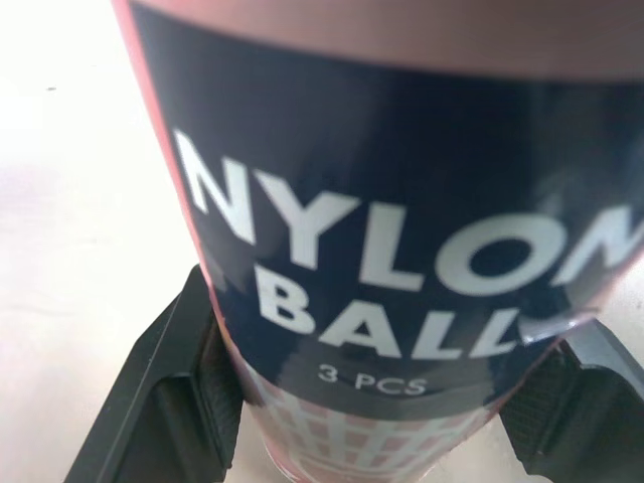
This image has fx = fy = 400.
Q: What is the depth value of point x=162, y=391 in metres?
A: 0.056 meters
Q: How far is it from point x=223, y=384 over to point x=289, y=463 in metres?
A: 0.024 meters
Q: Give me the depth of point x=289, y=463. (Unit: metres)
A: 0.076 meters
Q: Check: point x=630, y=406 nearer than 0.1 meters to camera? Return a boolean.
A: true
